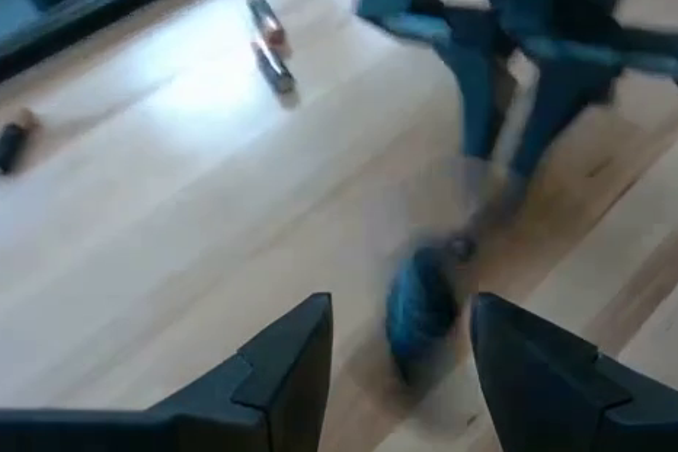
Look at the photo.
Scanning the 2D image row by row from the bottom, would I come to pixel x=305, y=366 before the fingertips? Yes.
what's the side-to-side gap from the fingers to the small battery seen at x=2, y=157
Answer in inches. Taken left-right from the claw, the small battery seen at x=2, y=157 is located 9.3 in to the left.
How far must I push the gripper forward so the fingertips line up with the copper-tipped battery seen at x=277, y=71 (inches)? Only counting the approach direction, the copper-tipped battery seen at x=277, y=71 is forward of the fingertip plane by 8.7 in.
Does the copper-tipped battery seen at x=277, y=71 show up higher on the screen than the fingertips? Yes.
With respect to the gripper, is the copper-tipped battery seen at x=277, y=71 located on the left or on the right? Measured against the claw, the copper-tipped battery seen at x=277, y=71 lies left.
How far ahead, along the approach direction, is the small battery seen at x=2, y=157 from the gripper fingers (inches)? Along where the gripper points, the separation between its tips and the small battery seen at x=2, y=157 is 7.4 in.
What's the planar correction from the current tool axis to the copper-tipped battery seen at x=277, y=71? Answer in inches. The alignment correction needed for the copper-tipped battery seen at x=277, y=71 in the gripper's own frame is 2.7 in to the left and 2.0 in up.
